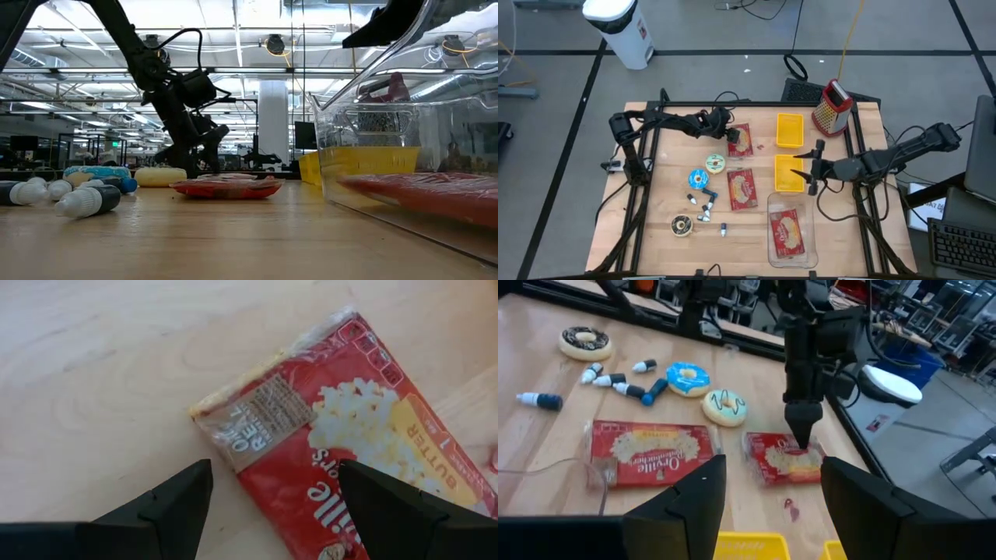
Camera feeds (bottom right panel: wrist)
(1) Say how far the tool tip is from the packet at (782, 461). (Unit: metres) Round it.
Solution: 0.30 m
